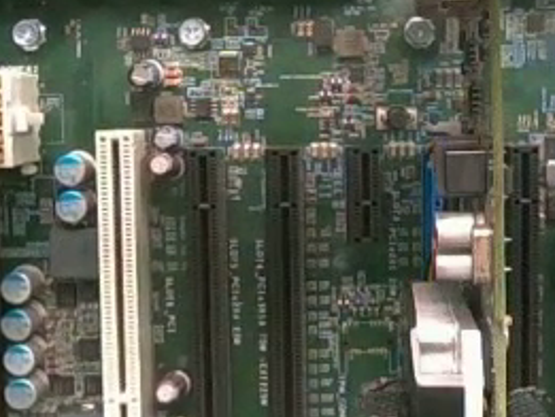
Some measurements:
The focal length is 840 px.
How far away from the viewer does point <5, 277> sit? Tell me briefly.
Looks like 8.9 inches.
How far away from the viewer does point <275, 239> sit? Tell me briefly.
Looks like 8.8 inches.
How far away from the viewer does point <105, 158> sit? Tell me briefly.
Looks like 8.4 inches.
How far away from the viewer does point <169, 286> sit? Tell me briefly.
Looks like 8.9 inches.
How far away from the viewer does point <132, 62> sit? Tell me briefly.
Looks like 8.8 inches.
